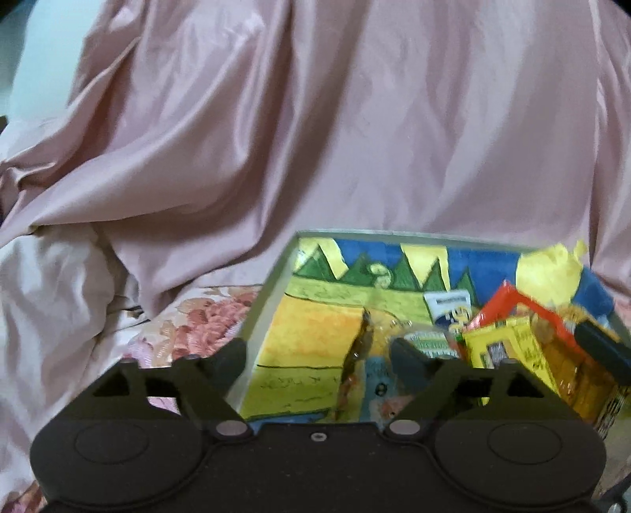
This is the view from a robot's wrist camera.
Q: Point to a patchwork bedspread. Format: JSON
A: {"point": null}
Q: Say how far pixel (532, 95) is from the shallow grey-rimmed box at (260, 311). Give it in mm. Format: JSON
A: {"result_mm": 438}
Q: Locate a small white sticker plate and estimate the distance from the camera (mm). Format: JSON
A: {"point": null, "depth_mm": null}
